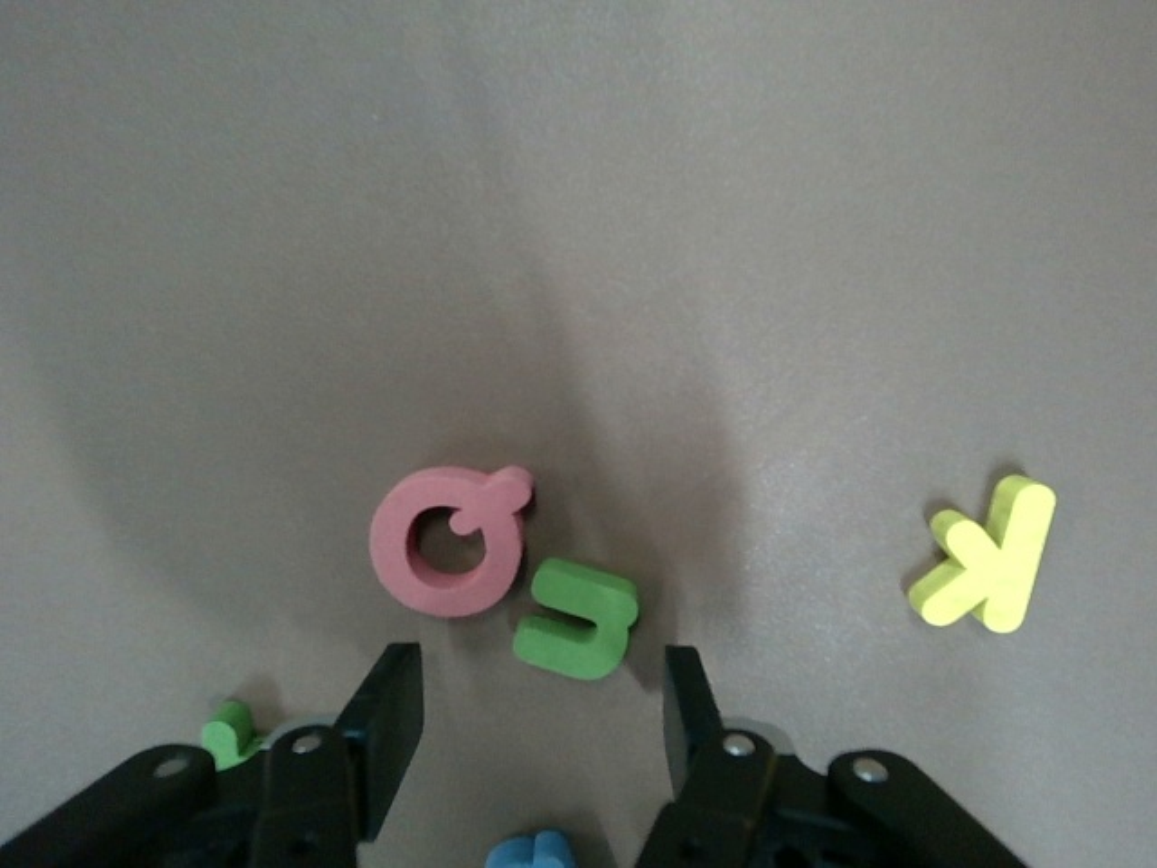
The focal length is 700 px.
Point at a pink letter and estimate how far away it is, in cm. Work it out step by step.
Position in the image: (489, 501)
Opposite edges: (371, 542), (521, 542)
Size in pixels = 521 − 371 = 150 px
Actual size ≈ 3.2 cm
Distance = focal length × actual size ÷ size in pixels = 700 × 3.2 ÷ 150 = 14.9 cm
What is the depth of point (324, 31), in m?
0.14
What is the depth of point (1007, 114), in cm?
13.6
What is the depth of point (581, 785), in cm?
17.0
